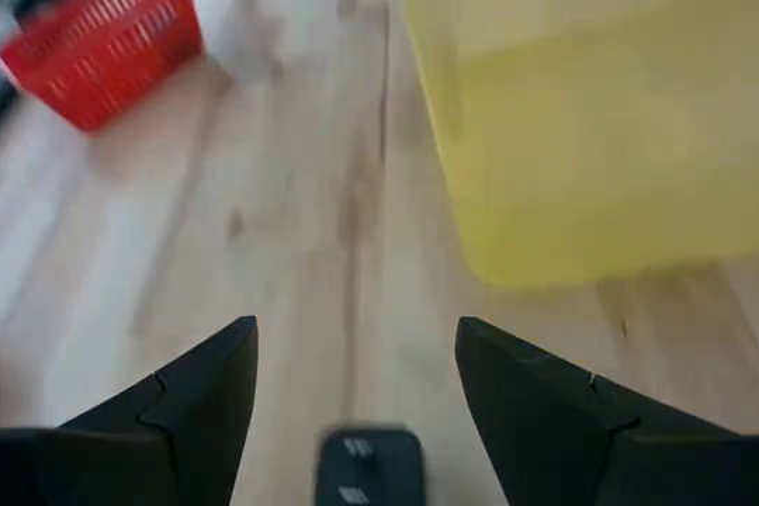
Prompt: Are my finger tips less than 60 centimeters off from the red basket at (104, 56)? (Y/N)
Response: Y

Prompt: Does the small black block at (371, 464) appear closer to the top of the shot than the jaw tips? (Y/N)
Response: N

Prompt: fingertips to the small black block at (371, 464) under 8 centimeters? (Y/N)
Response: Y

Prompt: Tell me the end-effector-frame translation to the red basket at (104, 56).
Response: 16.8 centimeters left, 8.1 centimeters up, 26.7 centimeters forward

